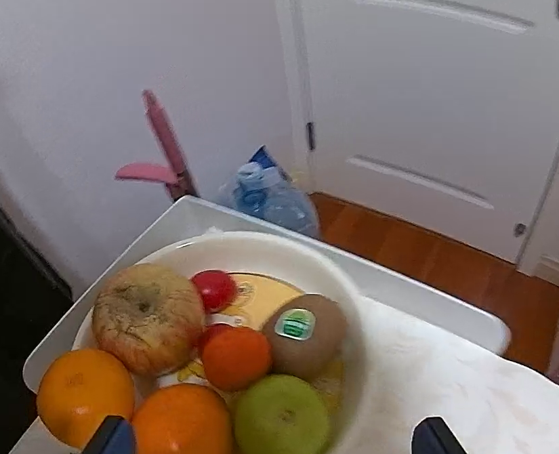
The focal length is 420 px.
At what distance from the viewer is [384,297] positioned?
0.272 m

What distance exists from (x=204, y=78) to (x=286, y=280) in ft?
2.507

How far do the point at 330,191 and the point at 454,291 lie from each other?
552mm

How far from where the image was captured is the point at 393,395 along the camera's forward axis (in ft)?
0.763

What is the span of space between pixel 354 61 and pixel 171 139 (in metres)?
0.773

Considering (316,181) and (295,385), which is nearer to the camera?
(295,385)

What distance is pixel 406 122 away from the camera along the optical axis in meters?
1.114

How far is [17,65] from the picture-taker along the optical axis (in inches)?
21.04

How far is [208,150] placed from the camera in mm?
1023

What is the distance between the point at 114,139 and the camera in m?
0.765

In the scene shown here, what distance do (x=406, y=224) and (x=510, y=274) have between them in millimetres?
384

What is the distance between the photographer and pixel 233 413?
0.659 feet

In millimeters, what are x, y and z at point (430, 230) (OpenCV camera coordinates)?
(500, -1, 1324)

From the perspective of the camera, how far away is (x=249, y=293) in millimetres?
295

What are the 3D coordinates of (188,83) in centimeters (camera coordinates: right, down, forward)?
(-19.9, -33.1, 88.7)

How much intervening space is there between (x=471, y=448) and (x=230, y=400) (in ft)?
0.479

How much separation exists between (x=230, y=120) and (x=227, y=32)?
23.7cm

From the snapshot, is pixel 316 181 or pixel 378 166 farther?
pixel 316 181

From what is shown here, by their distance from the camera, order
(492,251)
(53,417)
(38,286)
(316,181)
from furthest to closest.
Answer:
1. (316,181)
2. (492,251)
3. (38,286)
4. (53,417)

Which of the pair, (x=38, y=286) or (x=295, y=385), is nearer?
(x=295, y=385)

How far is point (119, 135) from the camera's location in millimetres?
772

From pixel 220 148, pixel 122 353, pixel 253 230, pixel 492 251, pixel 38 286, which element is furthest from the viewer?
pixel 492 251

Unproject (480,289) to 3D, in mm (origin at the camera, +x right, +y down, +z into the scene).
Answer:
(603, 166, 1137)
